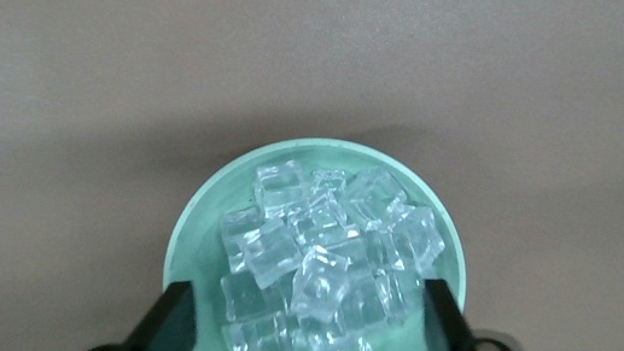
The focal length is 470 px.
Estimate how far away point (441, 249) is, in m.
0.211
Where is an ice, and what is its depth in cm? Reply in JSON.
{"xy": [270, 251], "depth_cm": 22.6}
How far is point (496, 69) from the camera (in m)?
0.253
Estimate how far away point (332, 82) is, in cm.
25.2
